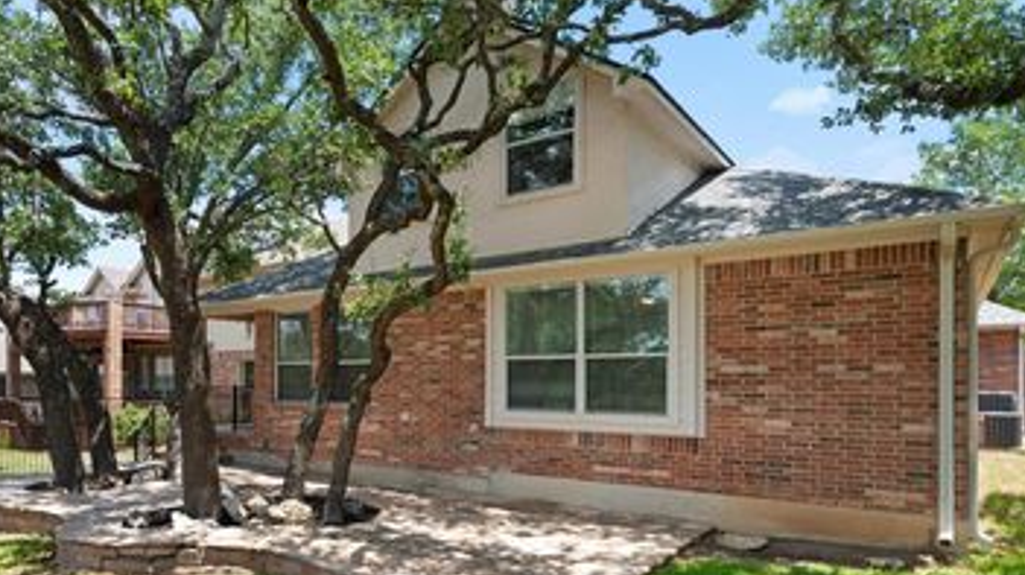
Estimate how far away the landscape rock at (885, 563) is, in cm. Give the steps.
Edges: (865, 562), (907, 563)
True span ≈ 37.2 cm
Apparent span = √((907 - 865)² + (563 - 562)²) = 42 px
Focal length ≈ 730 px
Depth = focal length × true span / apparent span = 730 × 37.2 / 42 = 646.6 cm
